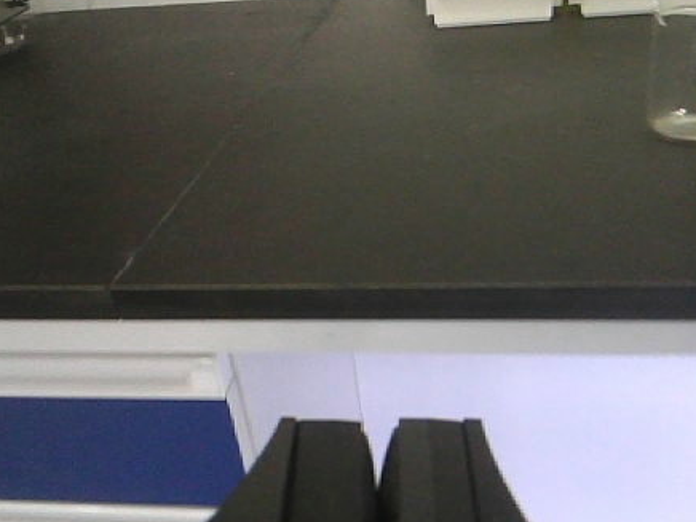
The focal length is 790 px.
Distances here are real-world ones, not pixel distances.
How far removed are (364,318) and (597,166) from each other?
0.202m

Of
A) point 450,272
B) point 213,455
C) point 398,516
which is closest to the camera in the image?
point 398,516

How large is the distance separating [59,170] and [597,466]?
0.705 m

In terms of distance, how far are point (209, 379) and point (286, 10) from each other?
673mm

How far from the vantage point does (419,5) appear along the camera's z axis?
1.007m

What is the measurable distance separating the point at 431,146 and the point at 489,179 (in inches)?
3.08

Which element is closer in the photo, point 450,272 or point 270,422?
point 450,272

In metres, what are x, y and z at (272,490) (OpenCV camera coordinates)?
(-0.009, 0.028, 0.096)

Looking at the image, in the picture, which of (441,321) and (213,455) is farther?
(213,455)

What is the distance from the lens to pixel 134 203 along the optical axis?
1.888ft

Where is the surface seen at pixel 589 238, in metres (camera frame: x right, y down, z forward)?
(0.141, -0.013, 0.453)

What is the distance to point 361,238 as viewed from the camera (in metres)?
0.490

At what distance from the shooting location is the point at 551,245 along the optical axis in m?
0.452

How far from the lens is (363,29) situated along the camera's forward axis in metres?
0.928

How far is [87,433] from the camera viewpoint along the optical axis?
0.590 metres

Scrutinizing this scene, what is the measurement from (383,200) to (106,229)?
19.0 centimetres

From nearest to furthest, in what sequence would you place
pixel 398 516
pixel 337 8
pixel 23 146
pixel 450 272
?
pixel 398 516, pixel 450 272, pixel 23 146, pixel 337 8

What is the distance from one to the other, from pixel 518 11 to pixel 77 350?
1.962ft

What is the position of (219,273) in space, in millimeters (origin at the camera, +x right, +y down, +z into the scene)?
(-76, 8, 474)

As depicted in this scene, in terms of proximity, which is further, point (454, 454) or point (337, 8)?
point (337, 8)

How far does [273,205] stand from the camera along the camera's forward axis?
54.6 cm

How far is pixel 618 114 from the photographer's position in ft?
1.991

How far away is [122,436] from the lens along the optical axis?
58.6cm
